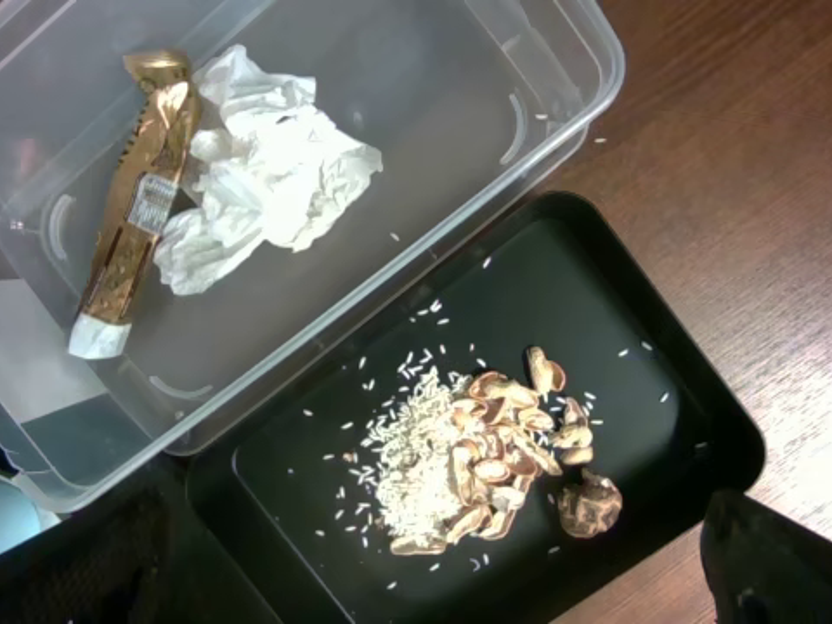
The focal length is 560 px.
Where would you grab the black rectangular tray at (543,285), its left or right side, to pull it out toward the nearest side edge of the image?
Right

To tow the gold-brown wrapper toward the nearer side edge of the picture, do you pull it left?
Yes

